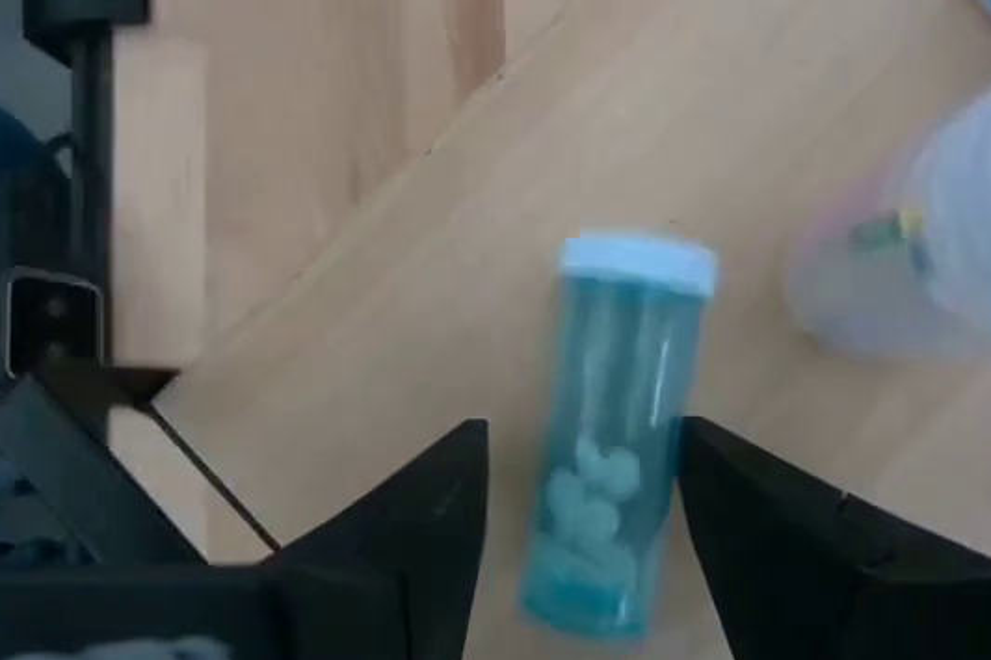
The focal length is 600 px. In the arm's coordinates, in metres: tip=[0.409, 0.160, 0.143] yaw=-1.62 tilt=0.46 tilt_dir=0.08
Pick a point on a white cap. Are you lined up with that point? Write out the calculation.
White cap: pixel (672, 263)
Spot straight below the gripper: (580, 439)
Error right in the image: about 0.015 m
Error up in the image: about 0.029 m
Image right, in the arm's axes = (cos(yaw), sin(yaw)) = (cos(-1.62), sin(-1.62)) = (-0.049, -0.999)
Image up, in the arm's axes = (-sin(yaw), cos(yaw)) = (0.999, -0.049)
Move = error right * image right + error up * image up = 0.015 * (-0.049, -0.999) + 0.029 * (0.999, -0.049) = (0.028, -0.016) m
Goal = tip + move = (0.409, 0.160) + (0.028, -0.016) = (0.437, 0.144) m
Distance to move = sqrt(0.028^2 + (-0.016)^2) = 0.032 m
Lined up (within 0.02 m)? 0.032 >= 0.02, so no
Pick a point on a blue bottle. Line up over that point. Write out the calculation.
Blue bottle: pixel (638, 279)
Spot straight below the gripper: (580, 439)
Error right in the image: about 0.010 m
Error up in the image: about 0.027 m
Image right, in the arm's axes = (cos(yaw), sin(yaw)) = (cos(-1.62), sin(-1.62)) = (-0.049, -0.999)
Image up, in the arm's axes = (-sin(yaw), cos(yaw)) = (0.999, -0.049)
Move = error right * image right + error up * image up = 0.010 * (-0.049, -0.999) + 0.027 * (0.999, -0.049) = (0.026, -0.011) m
Goal = tip + move = (0.409, 0.160) + (0.026, -0.011) = (0.435, 0.149) m
Distance to move = sqrt(0.026^2 + (-0.011)^2) = 0.028 m
Lined up already (within 0.02 m)? 0.028 >= 0.02, so no
